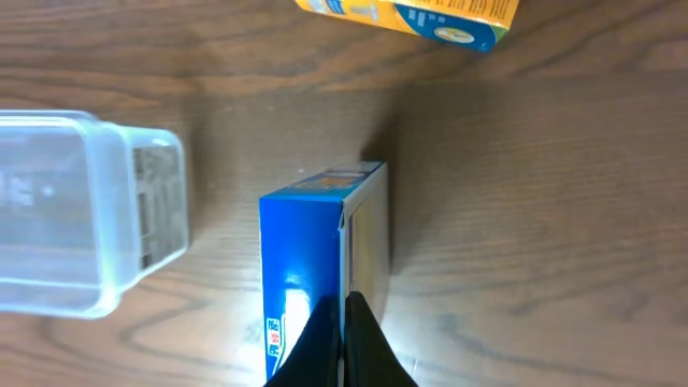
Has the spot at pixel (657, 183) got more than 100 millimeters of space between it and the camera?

yep

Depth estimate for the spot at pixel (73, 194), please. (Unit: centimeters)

It's 33 centimeters away.

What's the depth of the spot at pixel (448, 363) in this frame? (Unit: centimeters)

29 centimeters or so.

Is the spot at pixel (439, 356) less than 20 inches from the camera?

yep

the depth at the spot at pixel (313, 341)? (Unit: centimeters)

7 centimeters, roughly.

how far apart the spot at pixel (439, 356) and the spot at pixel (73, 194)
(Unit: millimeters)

It comes to 362 millimeters.

